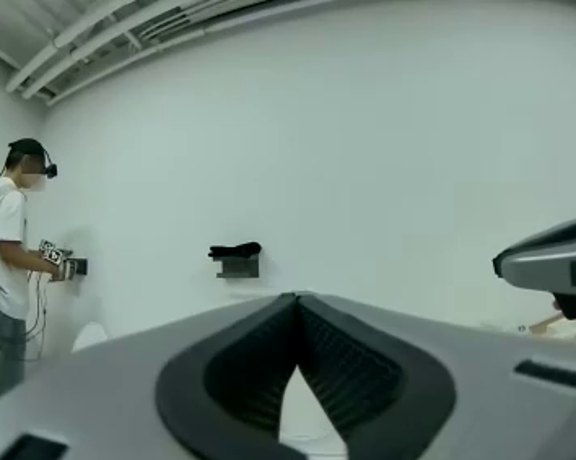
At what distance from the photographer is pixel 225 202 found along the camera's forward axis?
1.143 metres

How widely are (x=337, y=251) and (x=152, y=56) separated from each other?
80.13 inches

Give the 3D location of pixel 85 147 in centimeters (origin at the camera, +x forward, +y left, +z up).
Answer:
(153.4, 160.6, 57.6)

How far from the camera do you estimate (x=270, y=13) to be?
1.175m

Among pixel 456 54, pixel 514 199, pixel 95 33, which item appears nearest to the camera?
pixel 514 199

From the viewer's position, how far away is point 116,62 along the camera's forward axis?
1539mm

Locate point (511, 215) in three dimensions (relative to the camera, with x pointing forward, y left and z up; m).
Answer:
(0.799, -0.912, 0.016)

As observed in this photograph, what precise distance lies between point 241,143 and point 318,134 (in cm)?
39.1

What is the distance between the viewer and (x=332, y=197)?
1012 millimetres

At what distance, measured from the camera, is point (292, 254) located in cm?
102.9

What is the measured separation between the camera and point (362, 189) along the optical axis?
982mm

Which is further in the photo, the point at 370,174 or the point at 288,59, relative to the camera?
the point at 288,59

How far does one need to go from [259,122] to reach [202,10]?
1.035m

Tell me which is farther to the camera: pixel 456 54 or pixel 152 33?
pixel 152 33

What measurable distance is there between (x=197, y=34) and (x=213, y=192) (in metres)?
1.176

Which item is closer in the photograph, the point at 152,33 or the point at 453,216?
the point at 453,216

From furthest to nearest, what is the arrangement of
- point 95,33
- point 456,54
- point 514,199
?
point 95,33 > point 456,54 > point 514,199

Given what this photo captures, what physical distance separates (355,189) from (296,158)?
0.995 ft

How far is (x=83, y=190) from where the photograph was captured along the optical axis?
1450 mm

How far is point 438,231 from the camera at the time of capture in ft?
2.896

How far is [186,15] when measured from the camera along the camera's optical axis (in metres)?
1.217

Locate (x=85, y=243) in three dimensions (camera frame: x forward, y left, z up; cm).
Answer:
(137.2, 131.9, -14.2)

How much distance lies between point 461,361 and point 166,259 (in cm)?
131.1
